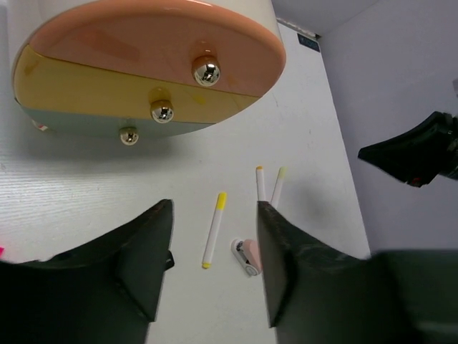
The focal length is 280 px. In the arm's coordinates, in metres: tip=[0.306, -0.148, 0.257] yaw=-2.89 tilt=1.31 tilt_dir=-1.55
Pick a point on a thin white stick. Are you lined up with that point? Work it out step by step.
Thin white stick: at (260, 171)
Spot straight below the gripper: (83, 240)
Offset right in the picture ≈ 0.294 m
Offset up in the picture ≈ 0.153 m
Picture right, in the arm's axes = (cos(yaw), sin(yaw)) = (cos(-2.89), sin(-2.89)) = (-0.969, -0.249)
Picture up, in the arm's axes = (-sin(yaw), cos(yaw)) = (0.249, -0.969)
Move = offset right × picture right + offset up × picture up = 0.294 × (-0.969, -0.249) + 0.153 × (0.249, -0.969) = (-0.247, -0.221) m
New position = tip + move = (0.306, -0.148) + (-0.247, -0.221) = (0.059, -0.369) m
Length of the move = √((-0.247)² + (-0.221)²) = 0.331 m
Lined up (within 0.02 m)? 0.331 ≥ 0.02, so no
